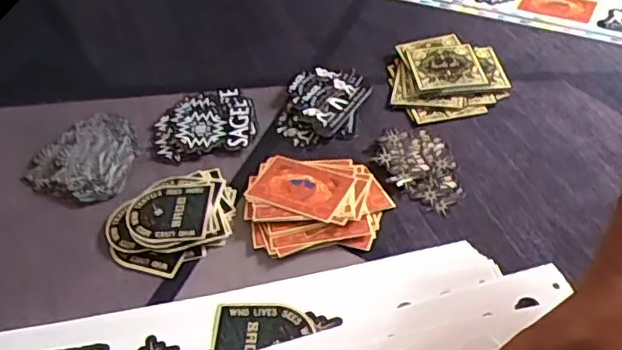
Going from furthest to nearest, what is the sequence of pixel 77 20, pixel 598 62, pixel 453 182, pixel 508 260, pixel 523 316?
pixel 77 20, pixel 598 62, pixel 453 182, pixel 508 260, pixel 523 316

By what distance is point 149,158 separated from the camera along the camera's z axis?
0.54 metres

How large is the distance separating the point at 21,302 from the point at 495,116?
1.409 feet

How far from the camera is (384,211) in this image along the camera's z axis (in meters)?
0.48

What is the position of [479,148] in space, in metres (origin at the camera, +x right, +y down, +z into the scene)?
(0.147, -0.023, 0.519)

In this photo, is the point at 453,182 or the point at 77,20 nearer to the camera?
the point at 453,182

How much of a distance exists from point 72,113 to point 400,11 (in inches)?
14.73

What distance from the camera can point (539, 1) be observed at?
66.7cm

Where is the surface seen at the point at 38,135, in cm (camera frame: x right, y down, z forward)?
(-27.0, -3.9, 58.9)

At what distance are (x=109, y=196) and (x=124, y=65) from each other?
0.21 meters

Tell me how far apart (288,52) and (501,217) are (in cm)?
31.0

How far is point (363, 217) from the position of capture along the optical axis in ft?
1.53

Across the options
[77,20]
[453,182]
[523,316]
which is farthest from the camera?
[77,20]

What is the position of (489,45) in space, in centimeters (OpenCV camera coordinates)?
(18.4, -13.4, 61.3)

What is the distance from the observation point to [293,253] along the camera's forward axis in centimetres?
45.6

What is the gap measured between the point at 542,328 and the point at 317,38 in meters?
0.45

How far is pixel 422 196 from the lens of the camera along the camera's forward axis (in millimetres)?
486

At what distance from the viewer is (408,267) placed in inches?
16.62

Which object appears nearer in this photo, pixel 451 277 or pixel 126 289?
pixel 451 277

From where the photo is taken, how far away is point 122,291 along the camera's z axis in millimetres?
449

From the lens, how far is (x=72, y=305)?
45.3cm

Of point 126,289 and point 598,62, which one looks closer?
point 126,289

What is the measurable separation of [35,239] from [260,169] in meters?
0.19
